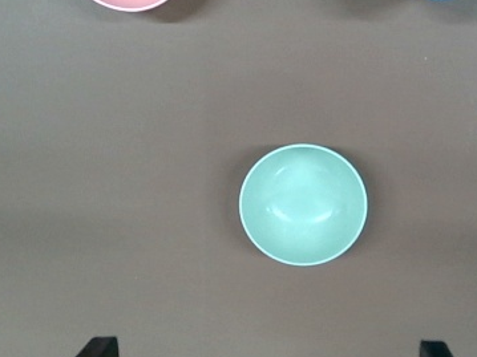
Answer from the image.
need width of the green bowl Around 139 millimeters across.
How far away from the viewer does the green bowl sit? I'd estimate 588 millimeters.
